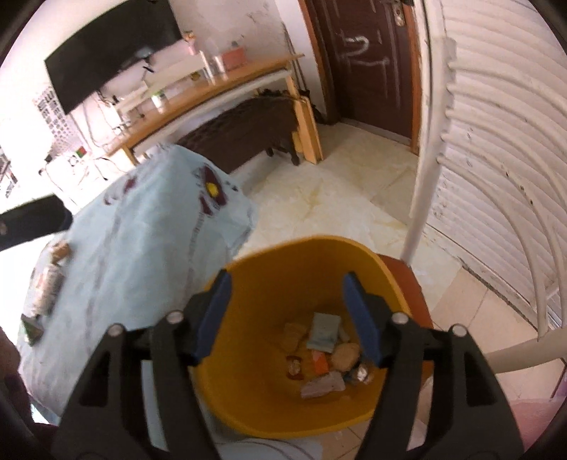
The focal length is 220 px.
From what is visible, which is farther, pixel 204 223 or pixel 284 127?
pixel 284 127

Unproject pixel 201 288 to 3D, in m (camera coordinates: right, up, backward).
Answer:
(-0.114, -0.086, -0.266)

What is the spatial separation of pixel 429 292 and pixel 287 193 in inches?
38.08

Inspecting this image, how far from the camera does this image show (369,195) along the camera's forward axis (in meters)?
1.163

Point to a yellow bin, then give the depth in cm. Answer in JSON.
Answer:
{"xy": [319, 247], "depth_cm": 26.2}

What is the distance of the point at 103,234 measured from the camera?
7.80 inches

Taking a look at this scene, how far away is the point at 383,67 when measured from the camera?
108.9 cm

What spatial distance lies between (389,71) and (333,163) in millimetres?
786

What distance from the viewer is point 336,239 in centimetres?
24.5

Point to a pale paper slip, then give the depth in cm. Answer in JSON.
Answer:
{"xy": [323, 332], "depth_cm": 36.0}

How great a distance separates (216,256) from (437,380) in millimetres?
337

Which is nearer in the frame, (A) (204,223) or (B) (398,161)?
(A) (204,223)

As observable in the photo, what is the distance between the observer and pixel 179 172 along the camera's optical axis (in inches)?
10.86

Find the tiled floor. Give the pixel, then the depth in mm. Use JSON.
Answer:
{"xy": [336, 198], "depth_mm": 1212}

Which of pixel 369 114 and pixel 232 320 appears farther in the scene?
pixel 369 114

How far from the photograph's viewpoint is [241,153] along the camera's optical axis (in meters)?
1.133

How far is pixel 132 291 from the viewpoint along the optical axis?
0.129 meters

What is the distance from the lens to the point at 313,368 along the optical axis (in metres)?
0.339

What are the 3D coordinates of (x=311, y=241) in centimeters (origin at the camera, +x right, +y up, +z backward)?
(2.9, -2.1, -25.7)

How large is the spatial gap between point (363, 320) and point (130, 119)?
171.0 centimetres
